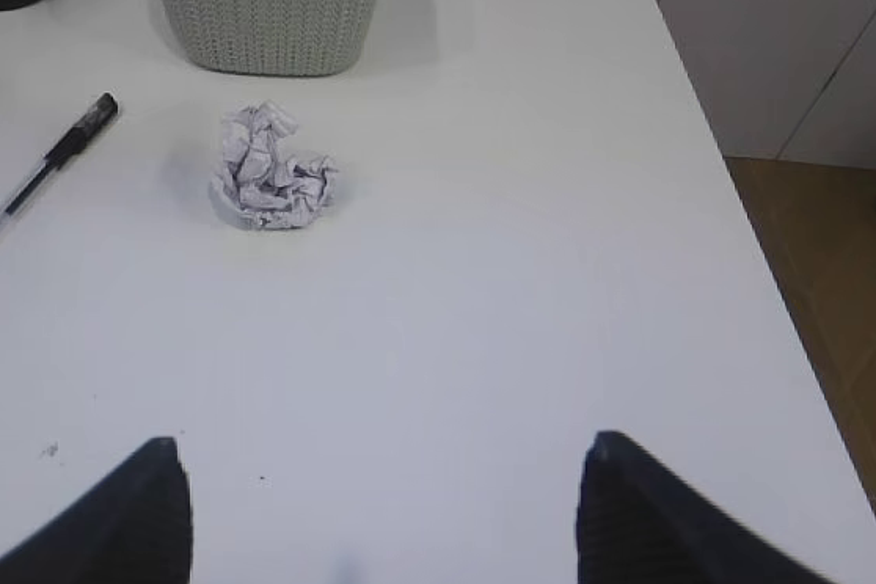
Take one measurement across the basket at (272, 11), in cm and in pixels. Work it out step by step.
Actual span ≈ 13.2 cm
Edge pixels: (167, 12), (372, 12)
Apparent span = 372 - 167 = 205 px
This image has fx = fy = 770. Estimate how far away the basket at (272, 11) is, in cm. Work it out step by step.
Depth = focal length * actual span / apparent span = 770 * 13.2 / 205 = 49.6 cm
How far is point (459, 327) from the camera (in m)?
0.414
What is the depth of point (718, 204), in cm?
49.8
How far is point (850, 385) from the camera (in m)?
1.337
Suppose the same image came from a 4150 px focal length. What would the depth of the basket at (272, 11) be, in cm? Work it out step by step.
Depth = focal length * actual span / apparent span = 4150 * 13.2 / 205 = 267.2 cm
